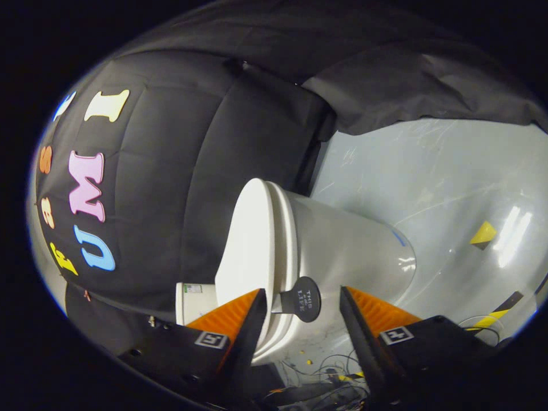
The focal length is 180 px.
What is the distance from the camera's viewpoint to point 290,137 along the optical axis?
85.3 centimetres

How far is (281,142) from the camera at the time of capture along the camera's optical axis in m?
0.850

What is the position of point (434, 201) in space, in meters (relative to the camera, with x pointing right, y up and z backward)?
(0.268, 0.010, -0.223)

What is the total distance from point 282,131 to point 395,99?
58.7 cm

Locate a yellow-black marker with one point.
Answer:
(483, 234)

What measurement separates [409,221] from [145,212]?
1000 millimetres

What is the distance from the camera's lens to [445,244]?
18.1 centimetres

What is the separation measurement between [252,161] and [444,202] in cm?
77.7

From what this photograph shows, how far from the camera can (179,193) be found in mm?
781

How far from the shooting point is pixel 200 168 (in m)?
0.768

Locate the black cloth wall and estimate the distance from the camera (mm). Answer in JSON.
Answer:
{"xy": [190, 170], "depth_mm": 761}

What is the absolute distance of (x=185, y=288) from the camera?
53.3 cm

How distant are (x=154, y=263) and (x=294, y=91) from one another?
50.33 inches

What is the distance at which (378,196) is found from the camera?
1.186 feet

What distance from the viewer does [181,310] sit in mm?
423

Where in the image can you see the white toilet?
[349, 250]

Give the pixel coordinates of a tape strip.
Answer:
(495, 313)

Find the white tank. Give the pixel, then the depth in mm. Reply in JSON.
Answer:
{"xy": [194, 299], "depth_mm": 493}

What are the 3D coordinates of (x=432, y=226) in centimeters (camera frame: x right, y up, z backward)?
(25.6, -4.0, -21.4)

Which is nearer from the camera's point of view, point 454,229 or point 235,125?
point 454,229

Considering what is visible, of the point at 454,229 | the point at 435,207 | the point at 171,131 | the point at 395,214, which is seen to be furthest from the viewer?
the point at 171,131

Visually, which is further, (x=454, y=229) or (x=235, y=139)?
(x=235, y=139)
